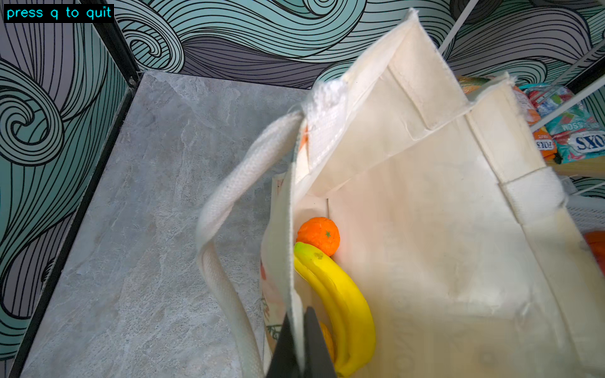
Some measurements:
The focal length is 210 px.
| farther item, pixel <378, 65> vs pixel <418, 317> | pixel <418, 317> |
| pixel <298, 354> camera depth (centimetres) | 7 |
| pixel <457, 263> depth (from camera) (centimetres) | 23 |
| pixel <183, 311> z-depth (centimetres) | 31 |
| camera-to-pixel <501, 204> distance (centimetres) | 19 |
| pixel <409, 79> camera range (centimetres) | 15 |
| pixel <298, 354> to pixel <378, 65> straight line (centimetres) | 15 |
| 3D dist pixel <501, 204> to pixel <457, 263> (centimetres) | 8 |
